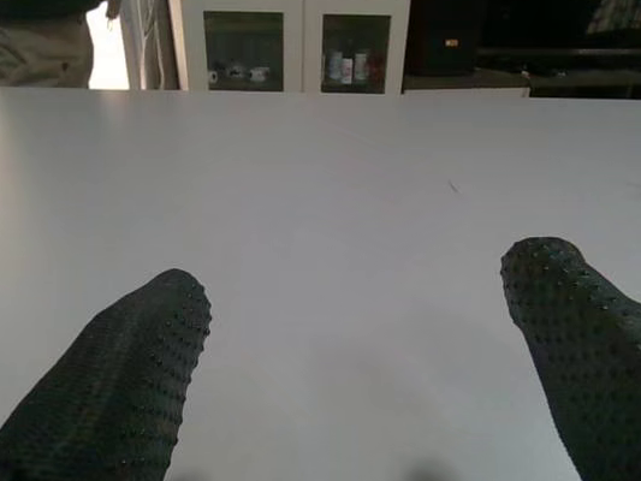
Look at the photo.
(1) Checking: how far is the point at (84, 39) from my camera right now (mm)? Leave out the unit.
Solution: 1008
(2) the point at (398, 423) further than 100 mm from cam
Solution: Yes
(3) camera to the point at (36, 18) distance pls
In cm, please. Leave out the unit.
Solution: 94.9
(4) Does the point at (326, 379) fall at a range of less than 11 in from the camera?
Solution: Yes
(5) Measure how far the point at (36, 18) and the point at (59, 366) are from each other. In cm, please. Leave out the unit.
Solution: 111.2
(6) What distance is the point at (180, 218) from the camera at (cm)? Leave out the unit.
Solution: 31.7
